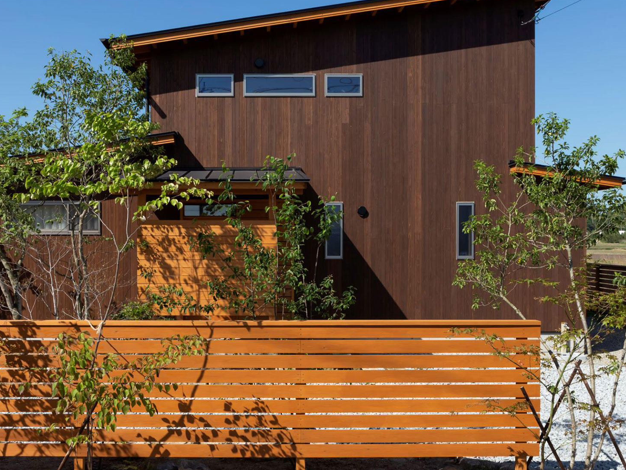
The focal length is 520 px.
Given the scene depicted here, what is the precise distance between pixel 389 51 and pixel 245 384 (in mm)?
7952

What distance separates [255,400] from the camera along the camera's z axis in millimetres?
3827

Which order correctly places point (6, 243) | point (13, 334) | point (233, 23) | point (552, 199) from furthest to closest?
point (233, 23), point (6, 243), point (552, 199), point (13, 334)

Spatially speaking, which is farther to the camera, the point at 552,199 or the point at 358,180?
the point at 358,180

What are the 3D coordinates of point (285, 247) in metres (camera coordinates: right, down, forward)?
(-0.40, 0.17, 7.19)

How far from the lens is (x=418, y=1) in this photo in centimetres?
971

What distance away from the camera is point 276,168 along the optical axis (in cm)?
697

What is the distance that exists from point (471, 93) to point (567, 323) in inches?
180

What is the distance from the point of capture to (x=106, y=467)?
4.23 m

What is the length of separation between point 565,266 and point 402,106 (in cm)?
515

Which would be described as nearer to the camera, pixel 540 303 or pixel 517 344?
pixel 517 344

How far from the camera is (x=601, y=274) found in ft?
45.5

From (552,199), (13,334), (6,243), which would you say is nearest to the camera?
(13,334)

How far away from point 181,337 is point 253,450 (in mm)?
974

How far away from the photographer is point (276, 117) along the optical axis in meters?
9.73

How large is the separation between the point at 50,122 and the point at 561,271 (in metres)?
9.18

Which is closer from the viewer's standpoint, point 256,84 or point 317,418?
point 317,418

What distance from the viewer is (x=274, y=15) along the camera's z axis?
946cm

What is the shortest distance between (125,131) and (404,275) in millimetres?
6022

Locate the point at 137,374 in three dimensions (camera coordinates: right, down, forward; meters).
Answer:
(-1.29, 1.02, 3.75)

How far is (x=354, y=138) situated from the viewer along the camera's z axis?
32.4 feet

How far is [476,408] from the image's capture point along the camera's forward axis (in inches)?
156

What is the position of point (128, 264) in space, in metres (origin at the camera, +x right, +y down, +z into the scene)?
(-3.26, 0.51, 8.93)
